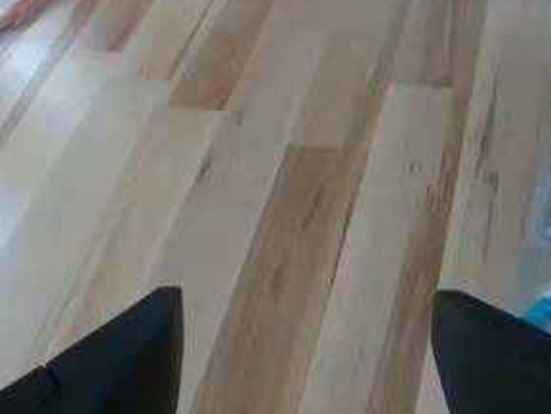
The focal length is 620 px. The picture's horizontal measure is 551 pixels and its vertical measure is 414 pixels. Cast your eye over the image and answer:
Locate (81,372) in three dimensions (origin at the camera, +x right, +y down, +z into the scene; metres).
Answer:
(-0.023, 0.019, 0.071)

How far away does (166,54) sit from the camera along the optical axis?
39.8cm

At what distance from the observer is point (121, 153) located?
35.2 centimetres

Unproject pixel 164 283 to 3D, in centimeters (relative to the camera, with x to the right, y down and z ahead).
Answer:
(-5.3, 3.7, 29.5)

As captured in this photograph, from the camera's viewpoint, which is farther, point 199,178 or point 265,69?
point 265,69

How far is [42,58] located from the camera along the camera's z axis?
0.42 meters

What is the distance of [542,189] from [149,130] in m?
0.21

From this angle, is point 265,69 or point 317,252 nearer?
point 317,252

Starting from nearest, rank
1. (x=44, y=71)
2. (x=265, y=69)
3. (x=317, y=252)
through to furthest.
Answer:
(x=317, y=252)
(x=265, y=69)
(x=44, y=71)

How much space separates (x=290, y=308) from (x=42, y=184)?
0.555 feet

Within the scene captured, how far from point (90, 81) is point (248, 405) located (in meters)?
0.24

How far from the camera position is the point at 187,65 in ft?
1.27

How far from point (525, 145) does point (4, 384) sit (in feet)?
0.89

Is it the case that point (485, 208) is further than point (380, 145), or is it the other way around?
point (380, 145)

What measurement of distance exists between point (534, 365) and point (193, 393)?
8.03 inches

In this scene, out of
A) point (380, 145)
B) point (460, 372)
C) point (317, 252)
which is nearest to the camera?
point (460, 372)

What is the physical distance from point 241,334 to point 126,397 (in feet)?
0.66

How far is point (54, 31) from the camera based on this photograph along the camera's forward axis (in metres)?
0.44

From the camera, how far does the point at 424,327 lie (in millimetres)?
259

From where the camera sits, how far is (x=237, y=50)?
1.271 ft

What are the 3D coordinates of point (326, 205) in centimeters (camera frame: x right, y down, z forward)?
(2.5, -0.1, 30.5)

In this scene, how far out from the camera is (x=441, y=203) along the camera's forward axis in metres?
0.29

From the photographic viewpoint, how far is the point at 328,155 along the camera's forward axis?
323mm
